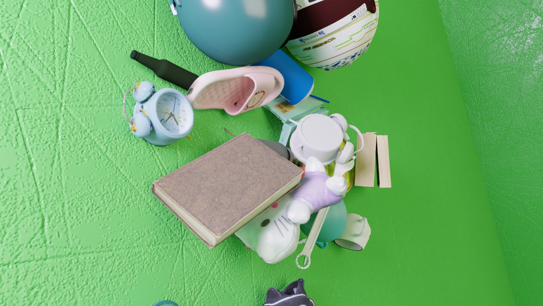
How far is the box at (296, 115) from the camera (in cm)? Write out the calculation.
Edge pixels: (278, 141), (323, 106)
Physical span ≈ 13.6 cm
Span in pixels = sqrt((323 - 278)^2 + (141 - 106)^2) = 57 px
Focal length ≈ 390 px
Distance = focal length * physical span / span in pixels = 390 * 13.6 / 57 = 93.1 cm
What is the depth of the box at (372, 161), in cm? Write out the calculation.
Edge pixels: (372, 132), (372, 187)
Physical span ≈ 14.2 cm
Span in pixels = 187 - 132 = 55 px
Distance = focal length * physical span / span in pixels = 390 * 14.2 / 55 = 100.7 cm
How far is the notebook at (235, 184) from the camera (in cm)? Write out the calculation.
Edge pixels: (177, 217), (271, 149)
Physical span ≈ 19.3 cm
Span in pixels = sqrt((271 - 177)^2 + (217 - 149)^2) = 116 px
Distance = focal length * physical span / span in pixels = 390 * 19.3 / 116 = 64.9 cm
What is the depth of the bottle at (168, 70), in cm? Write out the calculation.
Edge pixels: (131, 52), (192, 83)
Physical span ≈ 11.5 cm
Span in pixels = sqrt((192 - 131)^2 + (83 - 52)^2) = 68 px
Distance = focal length * physical span / span in pixels = 390 * 11.5 / 68 = 66.0 cm
